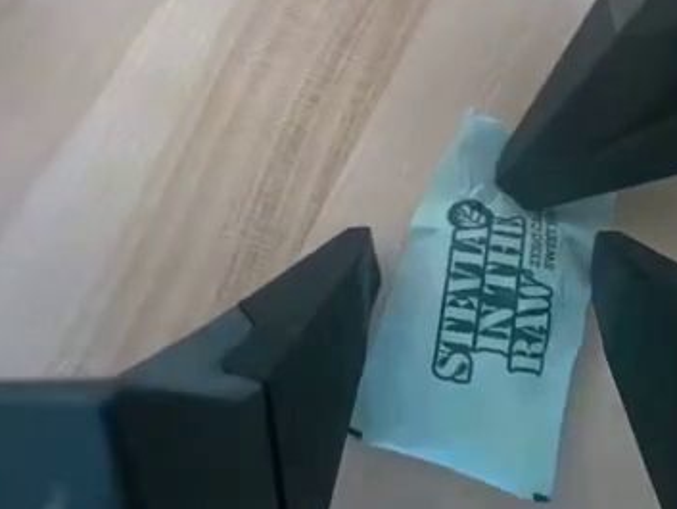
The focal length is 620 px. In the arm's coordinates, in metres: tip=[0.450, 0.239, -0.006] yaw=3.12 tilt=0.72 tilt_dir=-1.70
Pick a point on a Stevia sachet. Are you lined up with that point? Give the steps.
Stevia sachet: at (486, 327)
Going straight down, the gripper lands at: (485, 269)
Error right in the image ≈ -0.001 m
Error up in the image ≈ -0.010 m
Image right, in the arm's axes = (cos(yaw), sin(yaw)) = (cos(3.12), sin(3.12)) = (-1.000, 0.022)
Image up, in the arm's axes = (-sin(yaw), cos(yaw)) = (-0.022, -1.000)
Move = error right × image right + error up × image up = -0.001 × (-1.000, 0.022) + (-0.010) × (-0.022, -1.000) = (0.001, 0.010) m
Target = tip + move = (0.450, 0.239) + (0.001, 0.010) = (0.451, 0.249) m
Length of the move = √(0.001² + 0.010²) = 0.010 m
Lined up (within 0.02 m)? 0.010 < 0.02, so yes
